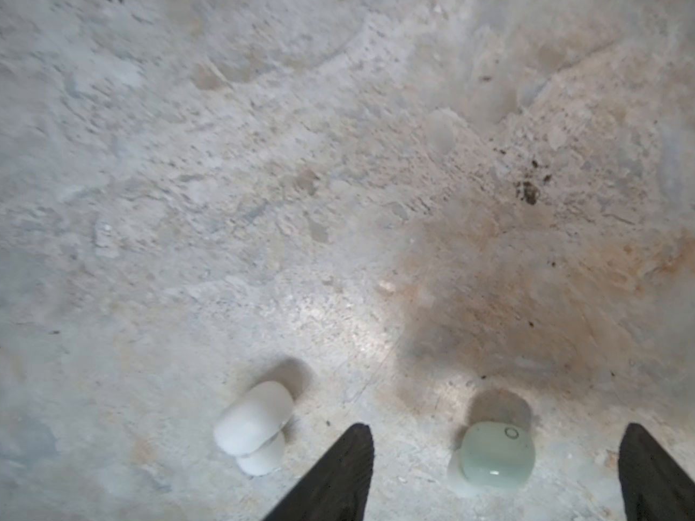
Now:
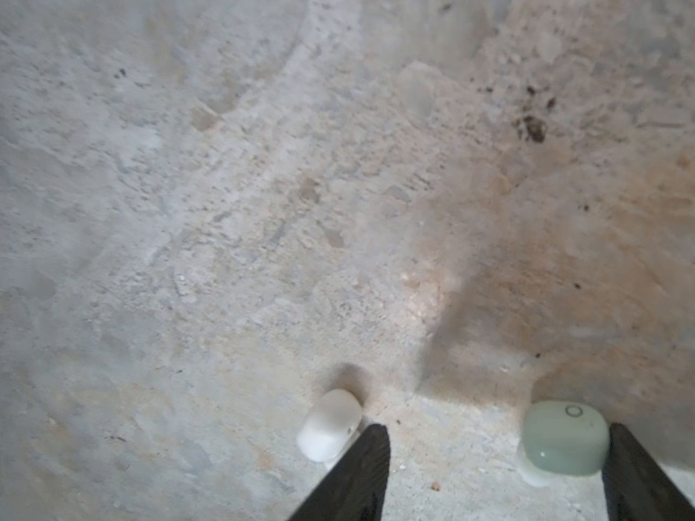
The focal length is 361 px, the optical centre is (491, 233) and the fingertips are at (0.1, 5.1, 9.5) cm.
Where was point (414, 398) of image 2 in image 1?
[352, 401]
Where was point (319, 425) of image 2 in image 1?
[250, 417]
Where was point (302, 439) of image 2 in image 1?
[222, 431]
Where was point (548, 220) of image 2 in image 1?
[521, 266]
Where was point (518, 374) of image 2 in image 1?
[462, 391]
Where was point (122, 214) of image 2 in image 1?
[48, 138]
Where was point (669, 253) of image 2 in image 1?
[604, 313]
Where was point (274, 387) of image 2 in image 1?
[188, 369]
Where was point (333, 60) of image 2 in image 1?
[372, 79]
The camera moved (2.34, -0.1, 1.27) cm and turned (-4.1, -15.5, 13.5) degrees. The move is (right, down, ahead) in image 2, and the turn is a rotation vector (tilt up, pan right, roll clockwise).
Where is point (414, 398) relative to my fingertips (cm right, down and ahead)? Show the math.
Same point in image 1: (352, 401)
Lens distortion: small
Corrected for the turn = (352, 401) rotated by (4.1, 15.5, -13.5) degrees = (493, 378)
Disparity in x = 493 − 414 = 79 px
Pixels from centre = 493 − 491 = 2 px
Depth = (focal length × move right − pixels from centre × move ahead) / disparity = (361 × 2.34 − 2 × 1.27) / 79 = (844.74 − 2.54) / 79 = 842.2 / 79 = 10.7 cm
Right of the camera ≈ -2.3 cm
Down from the camera ≈ 4.6 cm
From the fingertips = (right, down, depth) − fingertips = (-2.3, 4.6, 10.7) − (0.1, 5.1, 9.5) = (-2.4, -0.5, 1.2) cm
Between the fingers? maybe
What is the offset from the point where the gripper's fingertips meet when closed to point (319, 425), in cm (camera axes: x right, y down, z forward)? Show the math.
Same point in image 1: (250, 417)
Lens distortion: small
Corrected for the turn = (250, 417) rotated by (4.1, 15.5, -13.5) degrees = (414, 401)
Disparity in x = 414 − 319 = 95 px
Pixels from centre = 414 − 491 = -77 px
Depth = (focal length × move right − pixels from centre × move ahead) / disparity = (361 × 2.34 − (-77) × 1.27) / 95 = (844.74 − (-97.79)) / 95 = 942.53 / 95 = 9.9 cm
Right of the camera ≈ -4.7 cm
Down from the camera ≈ 4.9 cm
From the fingertips = (right, down, depth) − fingertips = (-4.7, 4.9, 9.9) − (0.1, 5.1, 9.5) = (-4.8, -0.2, 0.4) cm
Between the fingers? maybe
